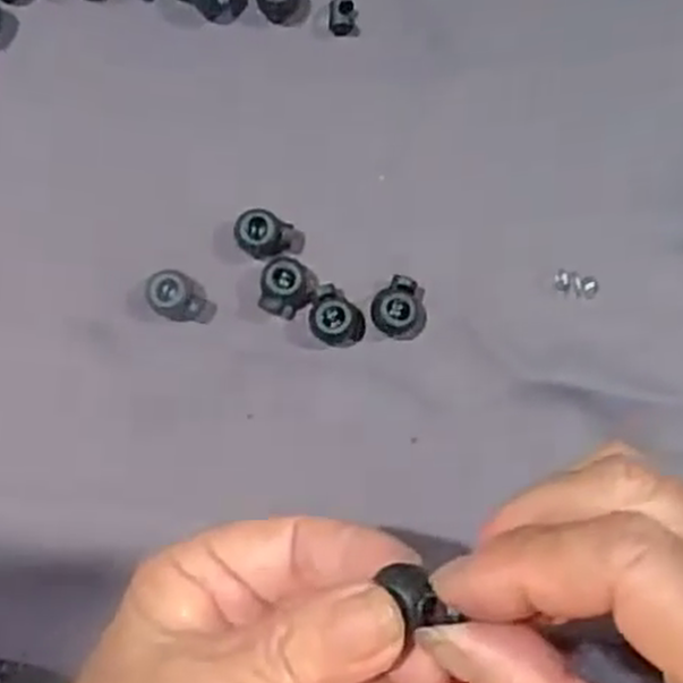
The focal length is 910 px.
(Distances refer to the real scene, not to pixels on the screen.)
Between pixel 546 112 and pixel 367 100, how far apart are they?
0.063 meters

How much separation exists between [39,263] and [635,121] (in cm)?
21.1

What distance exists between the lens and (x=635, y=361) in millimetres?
311

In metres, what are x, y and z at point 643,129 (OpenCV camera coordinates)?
(0.105, -0.074, 0.315)

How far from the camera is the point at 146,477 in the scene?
0.306 metres

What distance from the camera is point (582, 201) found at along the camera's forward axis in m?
0.313

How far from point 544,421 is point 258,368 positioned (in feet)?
0.325

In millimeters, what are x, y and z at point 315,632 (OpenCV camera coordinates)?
(-6, 64, 201)

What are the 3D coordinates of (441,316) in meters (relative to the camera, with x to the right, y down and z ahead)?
(0.035, -0.009, 0.318)

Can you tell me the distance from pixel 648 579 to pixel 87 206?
0.725 ft

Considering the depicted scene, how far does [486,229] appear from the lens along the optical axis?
12.47 inches

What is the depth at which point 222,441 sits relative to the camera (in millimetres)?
308

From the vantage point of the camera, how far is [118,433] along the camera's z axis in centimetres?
30.5

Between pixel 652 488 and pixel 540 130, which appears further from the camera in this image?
pixel 540 130

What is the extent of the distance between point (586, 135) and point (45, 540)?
0.754ft

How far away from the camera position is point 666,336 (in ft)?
1.023

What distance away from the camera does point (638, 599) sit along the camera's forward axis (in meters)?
0.169

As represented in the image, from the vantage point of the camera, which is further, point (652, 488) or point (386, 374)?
point (386, 374)

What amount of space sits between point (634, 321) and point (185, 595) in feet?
0.576

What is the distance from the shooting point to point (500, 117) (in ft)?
1.037
